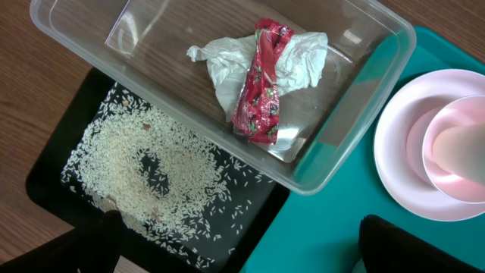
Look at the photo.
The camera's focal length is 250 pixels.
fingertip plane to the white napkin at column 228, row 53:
20.1 cm.
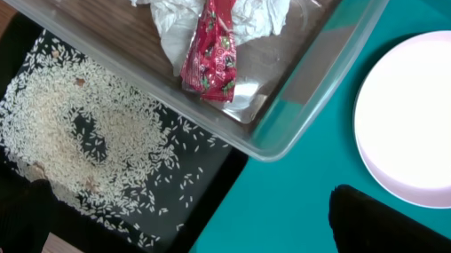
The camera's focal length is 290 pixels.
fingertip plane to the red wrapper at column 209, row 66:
18.1 cm.
